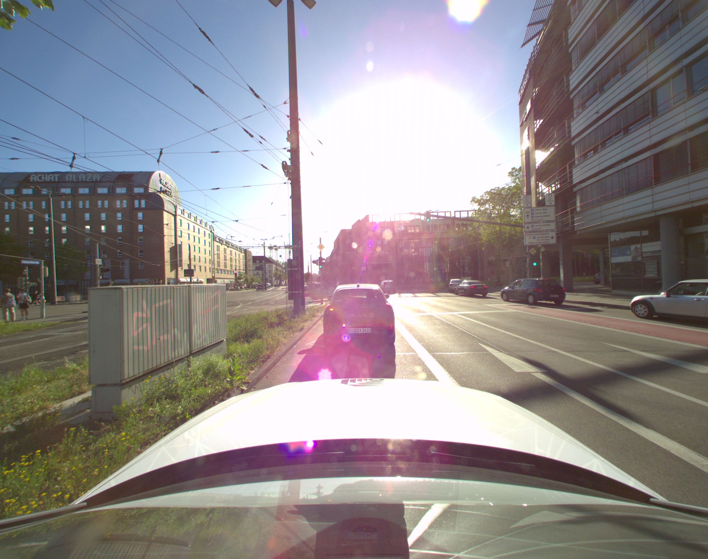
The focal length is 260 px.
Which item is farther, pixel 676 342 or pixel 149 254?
pixel 149 254

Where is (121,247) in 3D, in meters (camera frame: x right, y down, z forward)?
(-52.80, -6.65, 59.04)

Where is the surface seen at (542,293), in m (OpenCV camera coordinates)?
(9.94, 0.84, 14.35)

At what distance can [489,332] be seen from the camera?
7.47m

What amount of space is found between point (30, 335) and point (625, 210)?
94.1 ft

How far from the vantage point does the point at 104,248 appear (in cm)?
5891

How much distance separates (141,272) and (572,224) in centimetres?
7616

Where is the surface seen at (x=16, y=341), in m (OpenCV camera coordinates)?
(-11.73, 2.15, 9.08)

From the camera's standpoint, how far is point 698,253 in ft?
42.9

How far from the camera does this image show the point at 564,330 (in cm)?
758

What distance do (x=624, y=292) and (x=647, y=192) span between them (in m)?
7.35

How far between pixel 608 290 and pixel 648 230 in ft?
21.9

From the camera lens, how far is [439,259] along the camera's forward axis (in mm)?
70832

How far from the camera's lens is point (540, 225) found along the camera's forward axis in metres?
20.1

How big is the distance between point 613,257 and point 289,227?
863 inches

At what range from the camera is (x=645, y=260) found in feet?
52.4

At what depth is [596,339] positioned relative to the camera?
20.8 feet

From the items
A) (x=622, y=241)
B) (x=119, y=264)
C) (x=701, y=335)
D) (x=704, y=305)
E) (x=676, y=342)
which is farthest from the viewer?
(x=119, y=264)

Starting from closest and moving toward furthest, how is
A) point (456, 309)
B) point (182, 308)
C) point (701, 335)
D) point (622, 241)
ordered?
point (182, 308), point (701, 335), point (456, 309), point (622, 241)

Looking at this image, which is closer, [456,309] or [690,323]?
[690,323]

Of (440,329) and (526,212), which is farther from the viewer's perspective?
(526,212)

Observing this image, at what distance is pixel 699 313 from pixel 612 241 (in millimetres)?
13468

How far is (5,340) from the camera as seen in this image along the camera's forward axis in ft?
31.2
